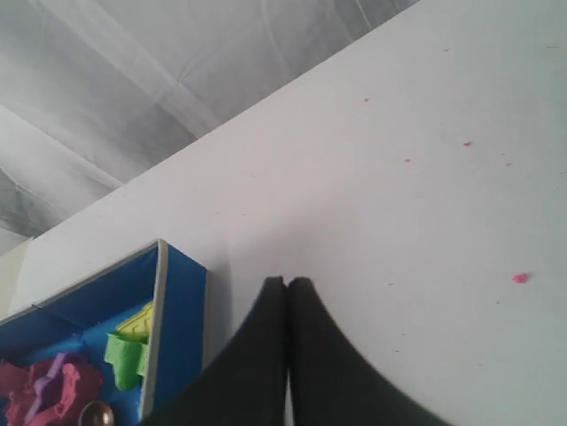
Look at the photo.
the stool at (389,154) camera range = Not in view
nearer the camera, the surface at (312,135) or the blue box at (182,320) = The blue box at (182,320)
